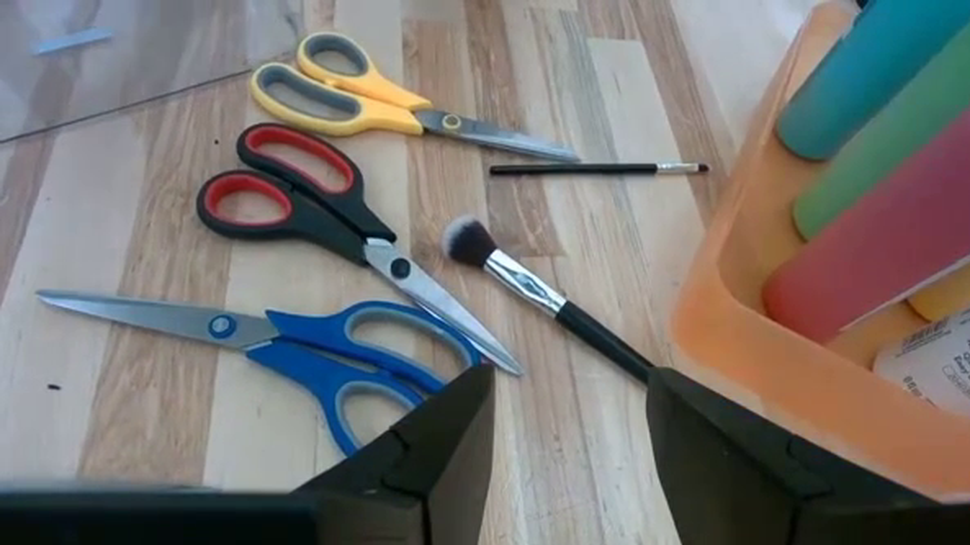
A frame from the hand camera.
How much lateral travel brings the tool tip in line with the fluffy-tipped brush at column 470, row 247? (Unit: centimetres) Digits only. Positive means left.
4.0
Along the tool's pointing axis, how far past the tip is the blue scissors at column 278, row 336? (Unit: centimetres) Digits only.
12.4
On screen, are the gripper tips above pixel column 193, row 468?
yes
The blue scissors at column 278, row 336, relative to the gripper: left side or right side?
left
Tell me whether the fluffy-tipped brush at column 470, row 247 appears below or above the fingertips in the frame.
above
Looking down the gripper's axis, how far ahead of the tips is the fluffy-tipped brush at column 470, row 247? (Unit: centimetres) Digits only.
17.5
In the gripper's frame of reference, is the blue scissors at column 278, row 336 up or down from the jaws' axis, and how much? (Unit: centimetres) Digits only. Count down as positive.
4.5
